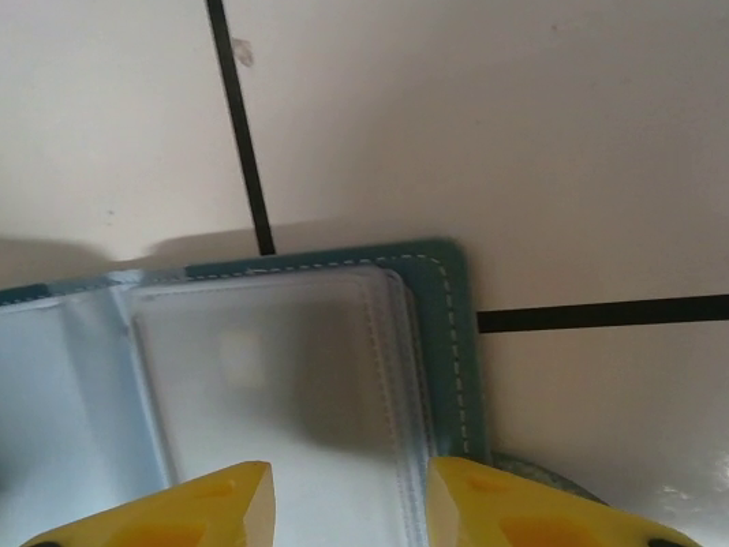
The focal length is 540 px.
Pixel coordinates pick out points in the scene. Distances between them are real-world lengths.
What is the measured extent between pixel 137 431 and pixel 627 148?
0.374 ft

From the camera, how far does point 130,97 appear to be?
0.113 metres

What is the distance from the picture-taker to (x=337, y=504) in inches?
4.10

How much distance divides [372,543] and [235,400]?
3.9 centimetres

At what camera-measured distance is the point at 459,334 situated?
93mm

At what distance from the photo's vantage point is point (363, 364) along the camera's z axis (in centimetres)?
9.5

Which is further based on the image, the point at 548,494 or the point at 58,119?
the point at 58,119

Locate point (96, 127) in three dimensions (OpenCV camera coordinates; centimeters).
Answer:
(-6.0, -3.3, 11.9)

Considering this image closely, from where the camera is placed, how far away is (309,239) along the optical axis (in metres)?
0.105

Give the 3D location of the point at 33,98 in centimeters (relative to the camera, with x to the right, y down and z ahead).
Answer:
(-7.8, -4.1, 12.4)

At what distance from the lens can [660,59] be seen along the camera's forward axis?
0.078 meters

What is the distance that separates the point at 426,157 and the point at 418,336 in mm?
31

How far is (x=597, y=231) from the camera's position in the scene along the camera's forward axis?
86 millimetres

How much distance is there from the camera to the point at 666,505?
0.300 feet

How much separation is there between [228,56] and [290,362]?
5.9 cm

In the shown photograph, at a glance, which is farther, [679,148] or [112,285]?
[112,285]

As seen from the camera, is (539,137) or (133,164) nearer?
(539,137)

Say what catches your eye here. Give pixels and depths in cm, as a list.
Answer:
- stacked sleeves [284,378]: 10.1 cm
